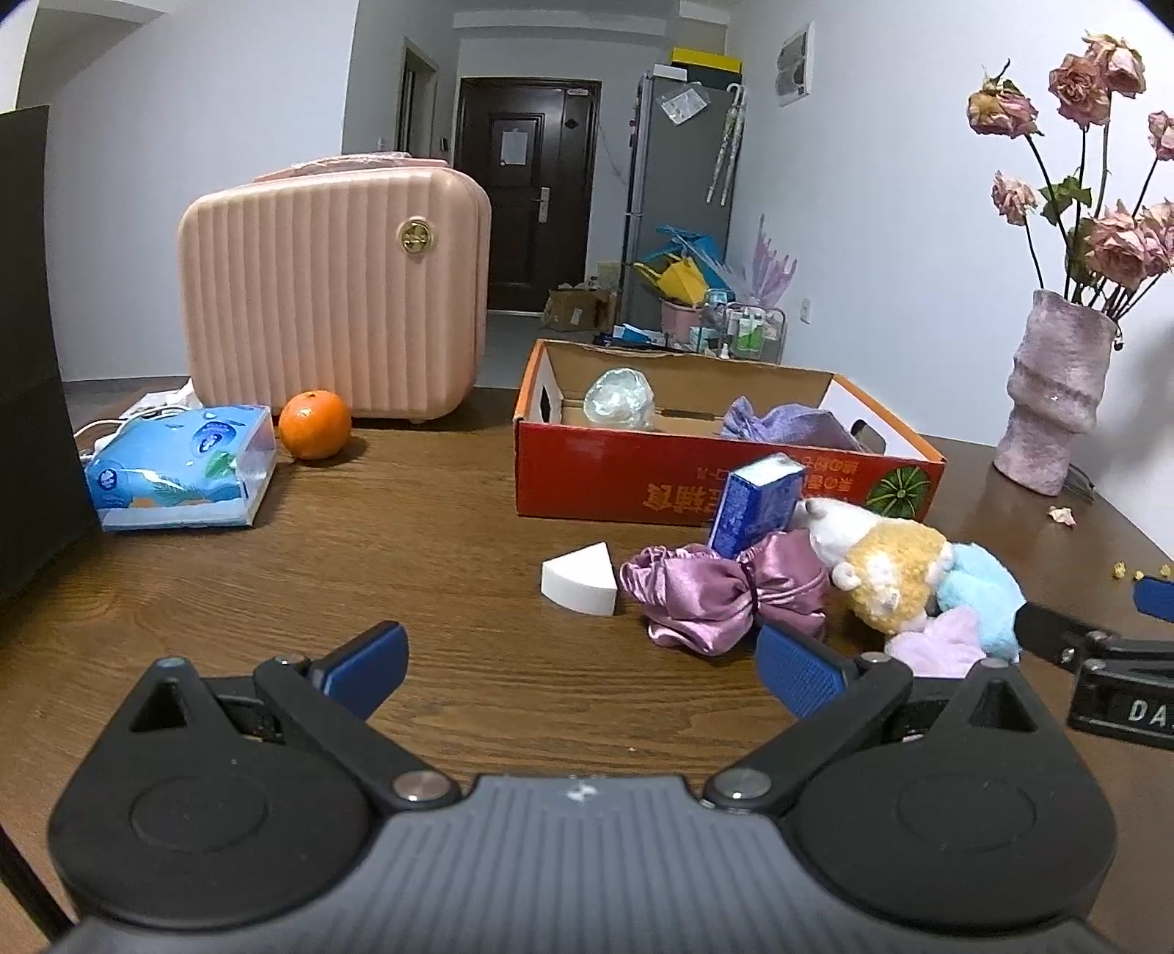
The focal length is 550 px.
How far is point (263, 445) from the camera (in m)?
0.372
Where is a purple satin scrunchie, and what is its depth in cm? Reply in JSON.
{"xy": [722, 591], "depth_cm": 26.5}
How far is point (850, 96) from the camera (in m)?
1.276
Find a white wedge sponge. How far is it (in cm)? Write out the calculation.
Pixel: (580, 578)
Endpoints: (570, 553), (587, 614)
Span in pixels = sqrt((587 - 570)^2 + (614 - 553)^2) = 63 px
True span: about 3.5 cm
Distance = focal length * true span / span in pixels = 550 * 3.5 / 63 = 30.6 cm
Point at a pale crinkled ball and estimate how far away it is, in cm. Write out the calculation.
Pixel: (621, 397)
Endpoints: (584, 396), (653, 400)
Span in pixels = sqrt((653 - 584)^2 + (400 - 396)^2) = 69 px
True span: about 6.3 cm
Distance = focal length * true span / span in pixels = 550 * 6.3 / 69 = 50.2 cm
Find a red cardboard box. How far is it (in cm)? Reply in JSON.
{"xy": [602, 483], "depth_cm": 36.6}
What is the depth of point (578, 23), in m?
3.179
